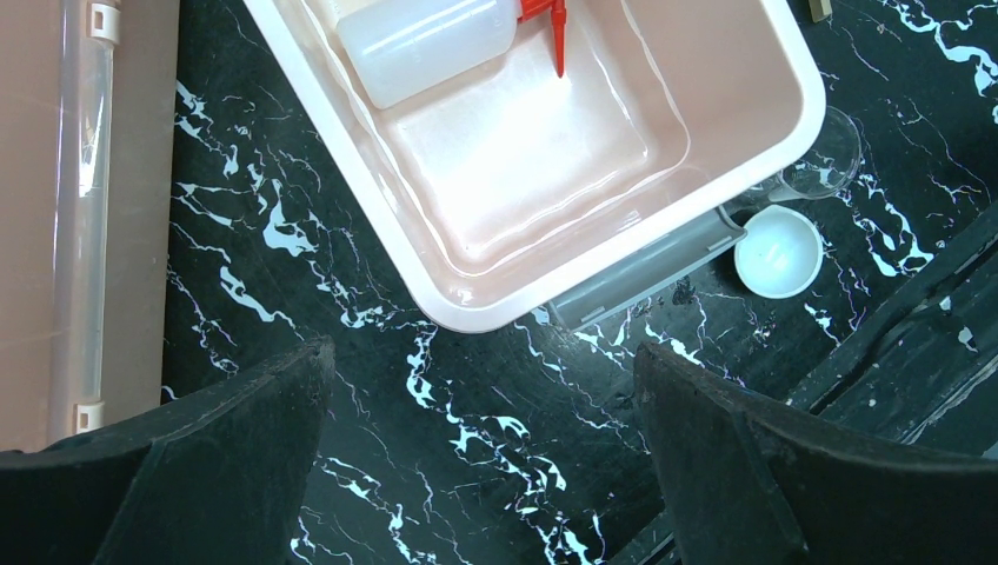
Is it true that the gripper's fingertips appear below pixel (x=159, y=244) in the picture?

Yes.

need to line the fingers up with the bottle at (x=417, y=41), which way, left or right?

I'd say left.

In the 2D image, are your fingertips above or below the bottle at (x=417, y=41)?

In the 2D image, the fingertips are below the bottle at (x=417, y=41).

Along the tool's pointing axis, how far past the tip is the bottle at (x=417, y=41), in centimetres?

That'd be 22.8 centimetres.

